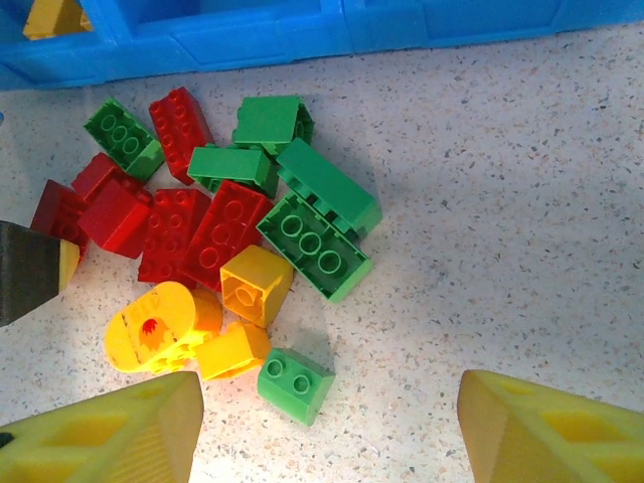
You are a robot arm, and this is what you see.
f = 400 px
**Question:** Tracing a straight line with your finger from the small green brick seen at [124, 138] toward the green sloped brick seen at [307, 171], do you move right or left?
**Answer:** right

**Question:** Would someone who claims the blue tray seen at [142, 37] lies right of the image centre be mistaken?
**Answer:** yes

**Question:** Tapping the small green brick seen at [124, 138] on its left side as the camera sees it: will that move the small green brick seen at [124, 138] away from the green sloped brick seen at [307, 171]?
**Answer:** no

